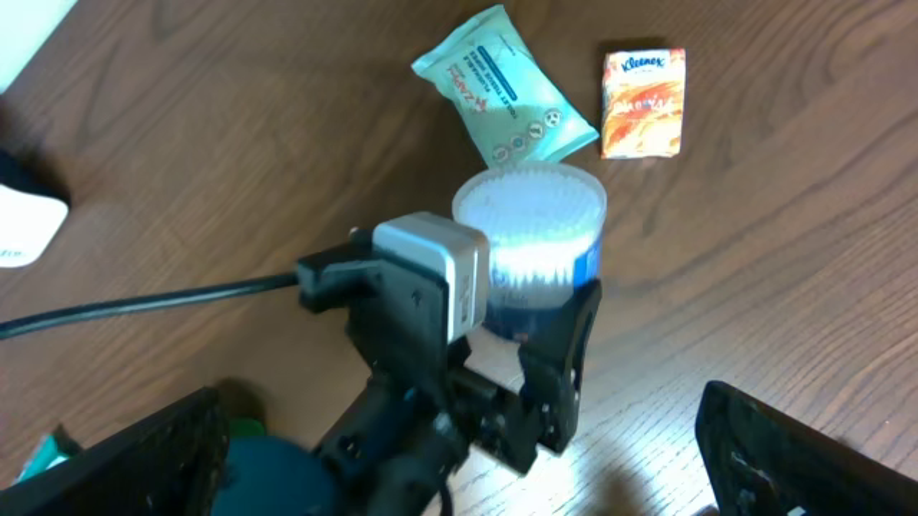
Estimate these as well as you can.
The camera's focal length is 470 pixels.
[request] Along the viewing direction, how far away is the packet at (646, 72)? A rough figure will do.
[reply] Roughly 324 millimetres
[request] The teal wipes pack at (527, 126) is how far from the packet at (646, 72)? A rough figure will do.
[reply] Roughly 89 millimetres
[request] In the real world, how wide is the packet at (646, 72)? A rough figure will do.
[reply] Roughly 52 millimetres
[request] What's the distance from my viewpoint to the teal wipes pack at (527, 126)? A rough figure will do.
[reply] Roughly 348 millimetres
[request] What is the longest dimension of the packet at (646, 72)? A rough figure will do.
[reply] Roughly 74 millimetres
